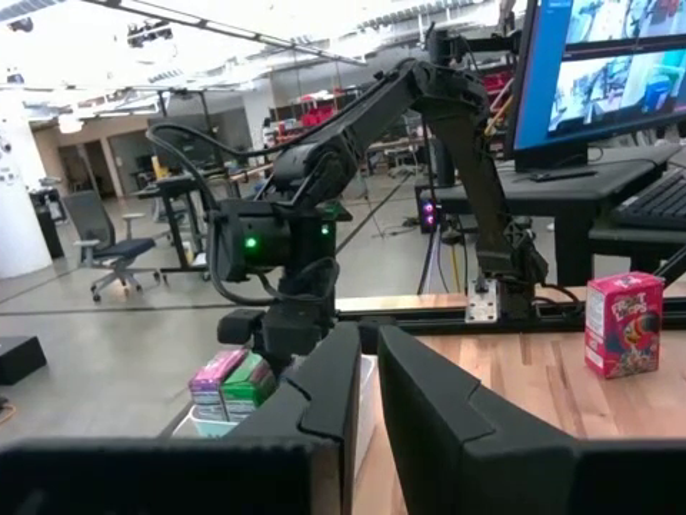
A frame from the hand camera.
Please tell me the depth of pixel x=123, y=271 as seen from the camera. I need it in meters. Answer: Around 3.492 meters.
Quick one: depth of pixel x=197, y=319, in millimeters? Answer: Around 2751 millimeters.
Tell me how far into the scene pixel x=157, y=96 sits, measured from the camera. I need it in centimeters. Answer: Around 466.2 centimeters.
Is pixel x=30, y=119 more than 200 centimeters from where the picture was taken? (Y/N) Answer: Y.
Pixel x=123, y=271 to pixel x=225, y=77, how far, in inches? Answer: Around 96.3 inches.
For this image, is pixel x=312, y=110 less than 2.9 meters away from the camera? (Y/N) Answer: N.
